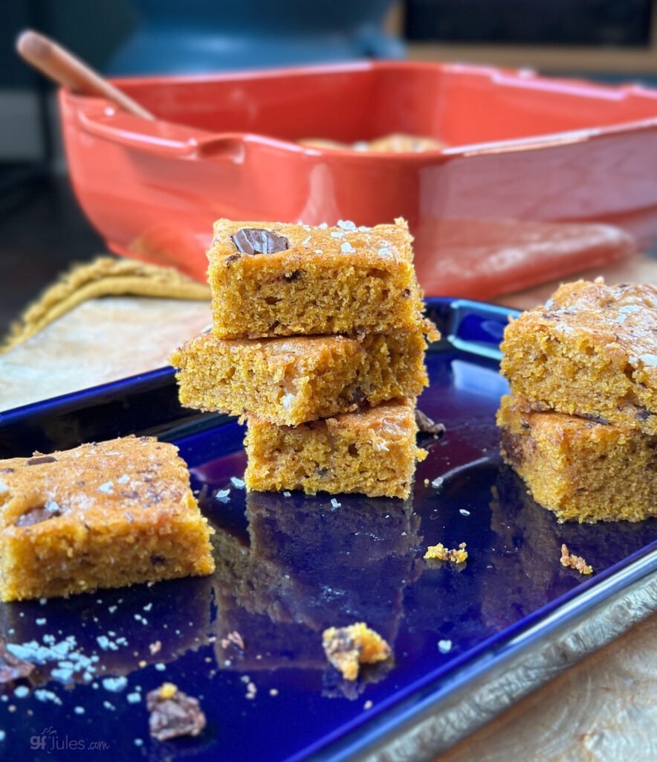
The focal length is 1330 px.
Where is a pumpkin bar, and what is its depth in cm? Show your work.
Position in the image: (299, 374)
Edge pixels: (178, 379), (425, 370)
Apparent size = sqrt((425 - 178)**2 + (379 - 370)**2) = 247 px
Actual size ~ 6.1 cm
Distance from the camera = focal length * actual size / apparent size = 1330 * 6.1 / 247 = 32.8 cm
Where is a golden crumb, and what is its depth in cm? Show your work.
Position in the image: (353, 647)
Edge pixels: (322, 645), (392, 650)
Apparent size = sqrt((392 - 322)**2 + (650 - 645)**2) = 70 px
Actual size ~ 1.4 cm
Distance from the camera = focal length * actual size / apparent size = 1330 * 1.4 / 70 = 26.6 cm
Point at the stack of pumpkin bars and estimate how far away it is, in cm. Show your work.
Position in the image: (313, 354)
Edge pixels: (281, 224), (349, 491)
Apparent size = sqrt((349 - 281)**2 + (491 - 224)**2) = 276 px
Actual size ~ 6.9 cm
Distance from the camera = focal length * actual size / apparent size = 1330 * 6.9 / 276 = 33.2 cm
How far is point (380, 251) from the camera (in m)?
0.330
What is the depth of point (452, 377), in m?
0.398
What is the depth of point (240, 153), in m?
0.420
